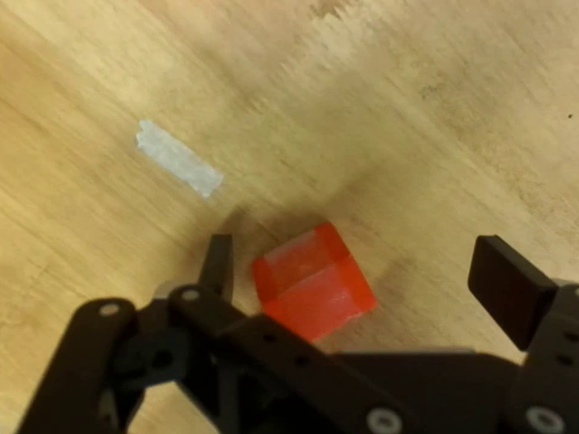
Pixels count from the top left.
With only leftward moves allowed in the camera's view, which of the orange block at (313, 293) or the short whitish tape strip should be moved to close the gap between them?
The orange block

Suppose the image is rotated so its left edge becomes the top edge. Would the orange block at (313, 293) be below or above the short whitish tape strip?
Below

